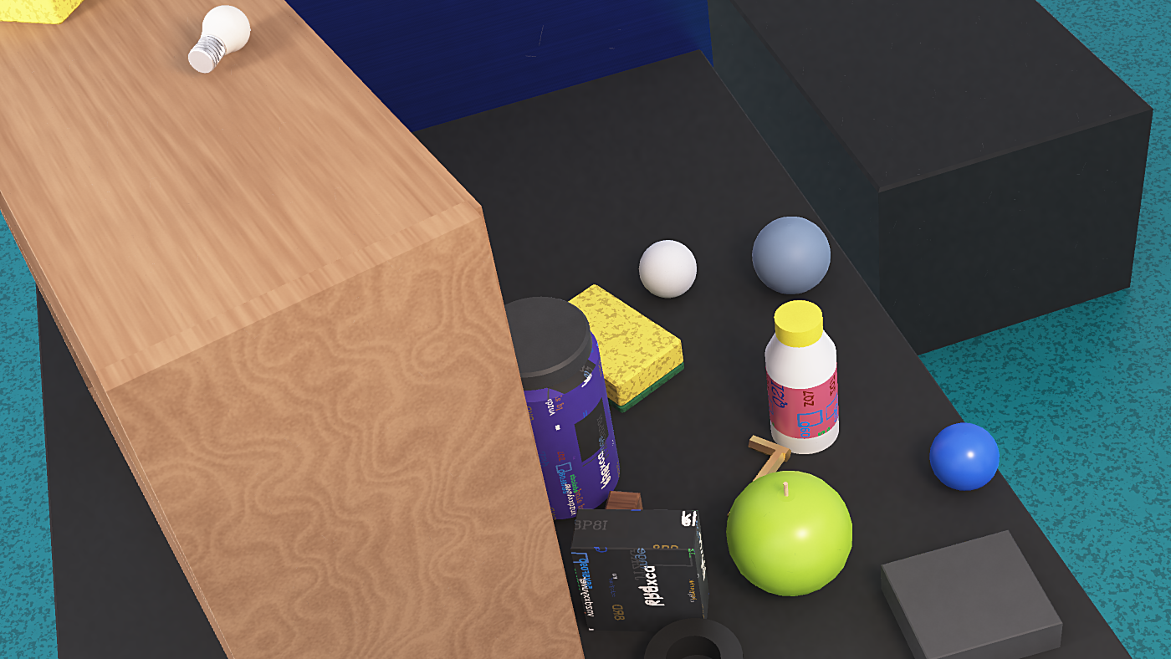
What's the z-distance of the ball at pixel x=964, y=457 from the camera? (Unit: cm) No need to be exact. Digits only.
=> 97
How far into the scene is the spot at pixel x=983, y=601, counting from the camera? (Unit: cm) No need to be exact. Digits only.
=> 91
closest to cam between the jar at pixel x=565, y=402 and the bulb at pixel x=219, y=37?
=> bulb
